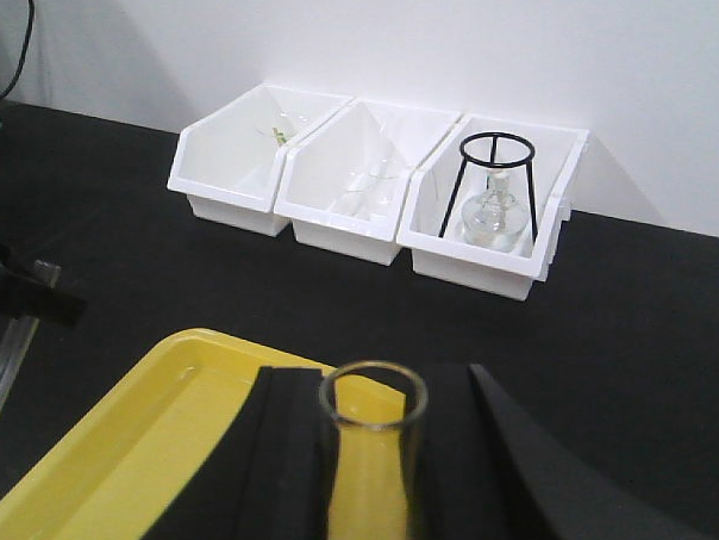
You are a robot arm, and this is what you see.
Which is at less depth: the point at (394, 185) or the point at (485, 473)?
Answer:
point at (485, 473)
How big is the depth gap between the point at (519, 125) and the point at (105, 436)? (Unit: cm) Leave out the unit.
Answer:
24.1
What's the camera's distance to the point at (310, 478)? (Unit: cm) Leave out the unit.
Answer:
8.4
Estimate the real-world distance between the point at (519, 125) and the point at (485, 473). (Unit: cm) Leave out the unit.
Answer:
70.8
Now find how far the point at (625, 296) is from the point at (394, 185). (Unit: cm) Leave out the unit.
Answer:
33.6
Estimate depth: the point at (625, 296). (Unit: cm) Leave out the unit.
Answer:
63.7
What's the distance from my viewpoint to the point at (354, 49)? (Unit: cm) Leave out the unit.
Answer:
78.9
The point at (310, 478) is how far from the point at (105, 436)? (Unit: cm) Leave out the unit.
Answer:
47.4
